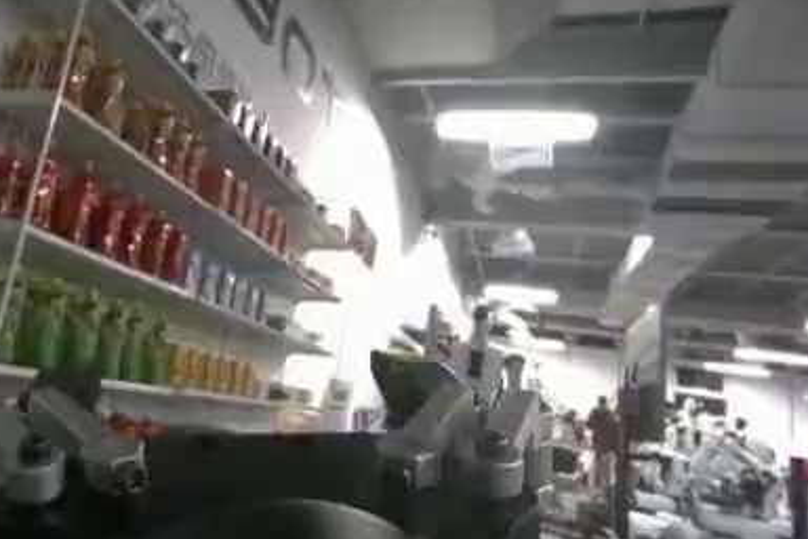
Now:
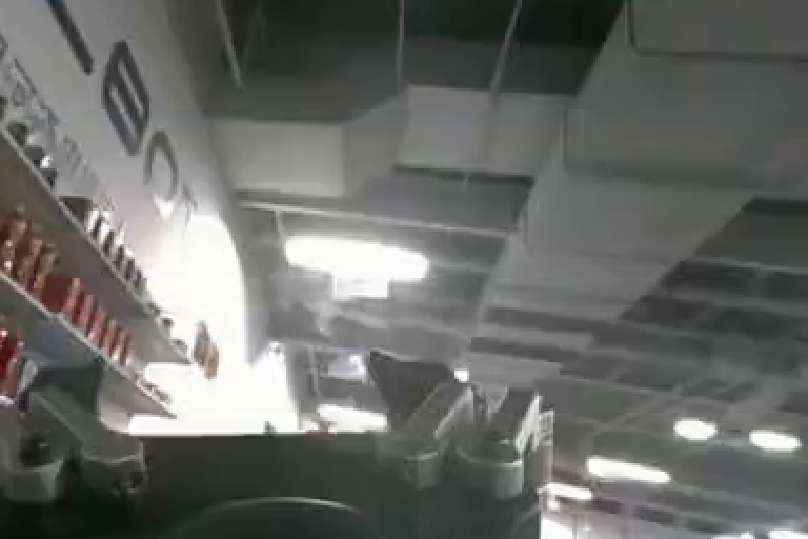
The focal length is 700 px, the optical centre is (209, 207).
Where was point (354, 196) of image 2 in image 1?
[508, 60]
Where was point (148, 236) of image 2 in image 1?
[293, 124]
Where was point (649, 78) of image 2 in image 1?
out of view
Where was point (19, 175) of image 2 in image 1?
[162, 73]
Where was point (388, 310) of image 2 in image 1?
[554, 178]
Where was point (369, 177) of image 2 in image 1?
[524, 36]
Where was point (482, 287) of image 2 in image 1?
[667, 141]
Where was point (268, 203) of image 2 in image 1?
[412, 79]
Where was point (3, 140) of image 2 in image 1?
[142, 37]
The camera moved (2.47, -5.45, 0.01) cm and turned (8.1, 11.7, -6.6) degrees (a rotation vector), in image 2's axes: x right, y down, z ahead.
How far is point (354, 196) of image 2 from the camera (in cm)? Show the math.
Same point in image 1: (508, 60)
Lens distortion: small
Corrected for the turn = (508, 60) rotated by (-8.1, -11.7, 6.6) degrees = (355, 192)
Shift in y = 192 - 196 = -4 px, too small to triangulate
Depth ≈ 585.4 cm
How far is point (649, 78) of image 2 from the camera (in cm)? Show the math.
Same point in image 1: out of view, so can't triangulate
Depth ≈ 330.6 cm
